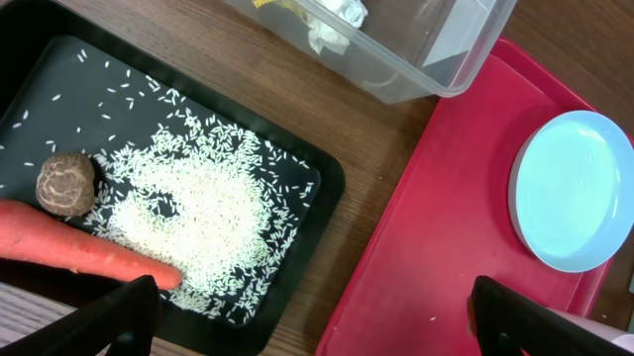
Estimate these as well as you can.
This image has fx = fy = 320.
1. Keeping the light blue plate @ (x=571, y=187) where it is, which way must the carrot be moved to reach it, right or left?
right
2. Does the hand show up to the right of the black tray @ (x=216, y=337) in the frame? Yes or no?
yes
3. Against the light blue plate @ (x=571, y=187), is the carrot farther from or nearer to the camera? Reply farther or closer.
closer
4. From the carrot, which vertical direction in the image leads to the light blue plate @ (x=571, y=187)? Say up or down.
up
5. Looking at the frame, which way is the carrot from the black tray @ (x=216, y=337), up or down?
up
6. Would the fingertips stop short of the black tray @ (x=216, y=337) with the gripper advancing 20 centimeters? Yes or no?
no
